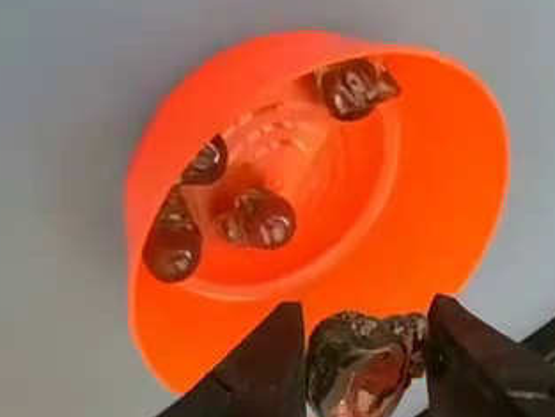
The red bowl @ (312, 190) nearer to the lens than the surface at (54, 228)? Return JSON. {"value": false}
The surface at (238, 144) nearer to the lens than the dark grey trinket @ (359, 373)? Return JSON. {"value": false}
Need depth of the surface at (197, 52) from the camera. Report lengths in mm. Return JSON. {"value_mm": 157}
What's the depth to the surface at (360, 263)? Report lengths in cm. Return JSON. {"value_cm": 21.0}
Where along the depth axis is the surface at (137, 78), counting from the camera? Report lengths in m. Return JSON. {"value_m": 0.154}
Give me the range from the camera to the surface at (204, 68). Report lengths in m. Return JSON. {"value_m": 0.157}
